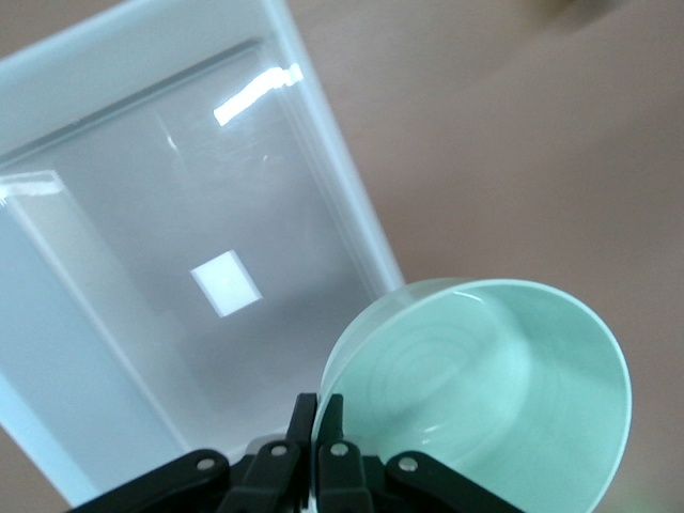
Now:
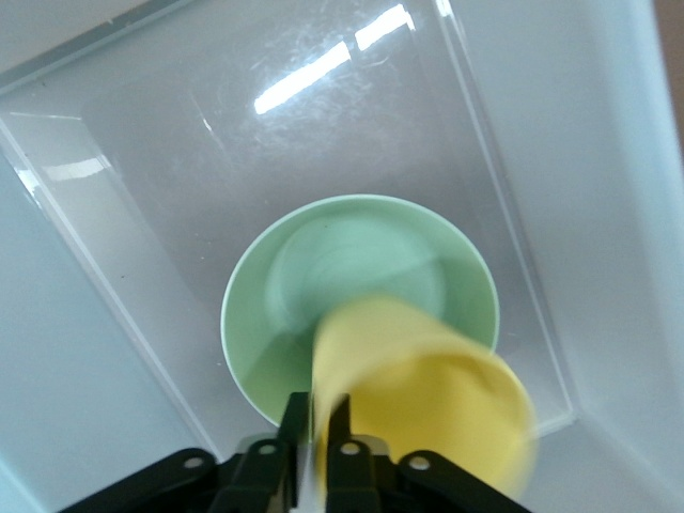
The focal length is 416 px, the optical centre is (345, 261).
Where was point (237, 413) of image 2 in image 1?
[173, 378]
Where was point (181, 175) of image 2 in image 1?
[128, 216]
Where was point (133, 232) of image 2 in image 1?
[96, 254]
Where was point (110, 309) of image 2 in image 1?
[81, 307]
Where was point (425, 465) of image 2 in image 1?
on the gripper
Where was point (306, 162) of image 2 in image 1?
[211, 207]
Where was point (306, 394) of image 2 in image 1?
on the gripper
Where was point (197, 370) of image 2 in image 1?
[143, 348]
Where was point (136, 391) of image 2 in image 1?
[100, 365]
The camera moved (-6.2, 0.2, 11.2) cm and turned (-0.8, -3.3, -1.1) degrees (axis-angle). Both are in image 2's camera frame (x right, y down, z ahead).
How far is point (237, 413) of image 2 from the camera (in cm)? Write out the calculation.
Same point in image 1: (173, 378)
Lens distortion: small
With the camera's turn undone = (173, 378) rotated by (0.8, 3.3, 1.1) degrees = (199, 366)
Disparity in y = 366 − 413 = -47 px
Pixels from centre = 366 − 261 = 105 px
Depth = (focal length × move down − pixels from centre × move ahead) / disparity = (416 × 0.2 − 105 × 11.2) / (-47) = (83.2 − 1176) / (-47) = -1092.8 / (-47) = 23.3 cm
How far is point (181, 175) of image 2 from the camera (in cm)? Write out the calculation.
Same point in image 1: (128, 216)
Lens distortion: small
With the camera's turn undone = (128, 216) rotated by (0.8, 3.3, 1.1) degrees = (158, 208)
Disparity in y = 208 − 175 = 33 px
Pixels from centre = 208 − 261 = -53 px
Depth = (focal length × move down − pixels from centre × move ahead) / disparity = (416 × 0.2 − (-53) × 11.2) / 33 = (83.2 − (-593.6)) / 33 = 676.8 / 33 = 20.5 cm
